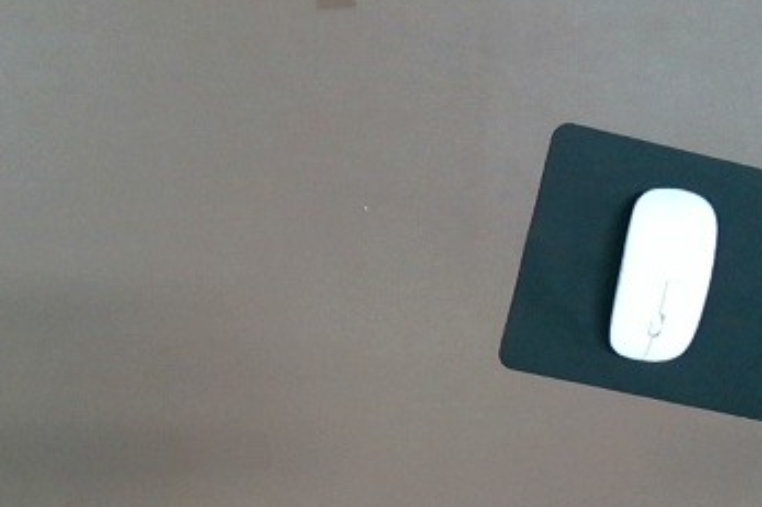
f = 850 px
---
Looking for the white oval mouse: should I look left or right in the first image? Right.
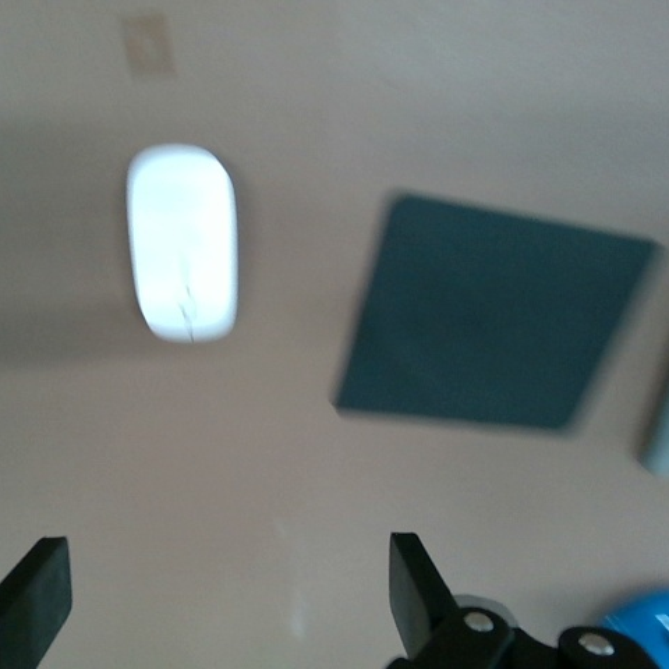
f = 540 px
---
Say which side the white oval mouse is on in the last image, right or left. Left.
